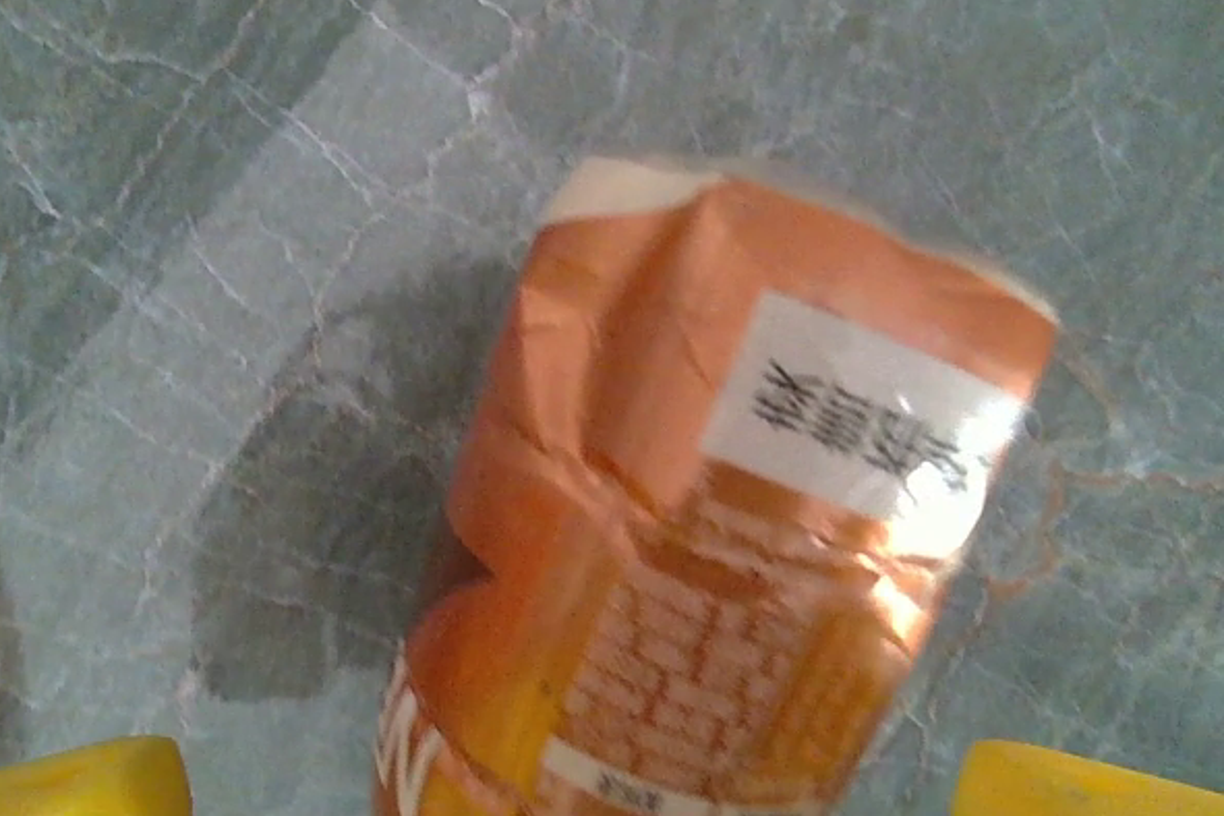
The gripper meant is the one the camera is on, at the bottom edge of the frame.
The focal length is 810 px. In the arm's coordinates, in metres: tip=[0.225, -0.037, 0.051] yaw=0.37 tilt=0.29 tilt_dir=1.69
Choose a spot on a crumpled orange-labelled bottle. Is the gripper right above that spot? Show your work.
Crumpled orange-labelled bottle: at (727, 585)
Spot straight below the gripper: (572, 778)
Error right in the image ~ 0.012 m
Error up in the image ~ 0.030 m
Image right, in the arm's axes = (cos(yaw), sin(yaw)) = (cos(0.37), sin(0.37)) = (0.932, 0.362)
Image up, in the arm's axes = (-sin(yaw), cos(yaw)) = (-0.362, 0.932)
Move = error right * image right + error up * image up = 0.012 * (0.932, 0.362) + 0.030 * (-0.362, 0.932) = (0.000, 0.032) m
New position = tip + move = (0.225, -0.037) + (0.000, 0.032) = (0.225, -0.005) m
Length of the move = sqrt(0.000**2 + 0.032**2) = 0.032 m
Lined up (within 0.02 m)? 0.032 >= 0.02, so no
